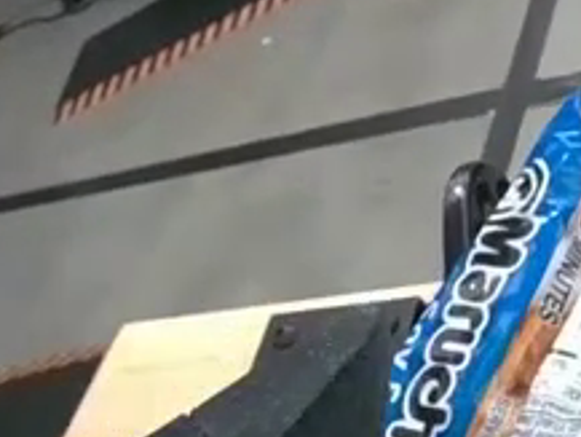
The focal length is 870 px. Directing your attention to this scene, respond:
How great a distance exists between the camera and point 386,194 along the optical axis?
174.7cm

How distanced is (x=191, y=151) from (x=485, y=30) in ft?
2.77

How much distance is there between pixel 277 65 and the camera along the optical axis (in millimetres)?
2382

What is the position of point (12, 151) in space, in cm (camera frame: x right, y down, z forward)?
(-84.8, -21.6, 303.2)

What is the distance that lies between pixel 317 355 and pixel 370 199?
168.9 centimetres

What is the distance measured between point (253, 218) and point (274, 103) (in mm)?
402

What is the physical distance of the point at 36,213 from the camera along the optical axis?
8.642 ft

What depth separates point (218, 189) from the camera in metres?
2.15

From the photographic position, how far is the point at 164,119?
256.4 cm

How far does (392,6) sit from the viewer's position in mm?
2224

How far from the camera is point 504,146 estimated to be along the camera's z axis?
162.0 centimetres

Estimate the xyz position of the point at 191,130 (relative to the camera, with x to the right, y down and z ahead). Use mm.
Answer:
(-245, -236, 2429)

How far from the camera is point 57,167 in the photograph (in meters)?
2.76

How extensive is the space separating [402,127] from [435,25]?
333 mm

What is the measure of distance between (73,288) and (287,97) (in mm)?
678

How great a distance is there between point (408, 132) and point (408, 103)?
0.10 metres

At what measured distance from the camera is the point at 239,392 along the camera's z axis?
84 millimetres

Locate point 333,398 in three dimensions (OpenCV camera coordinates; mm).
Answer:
(4, 17, 83)
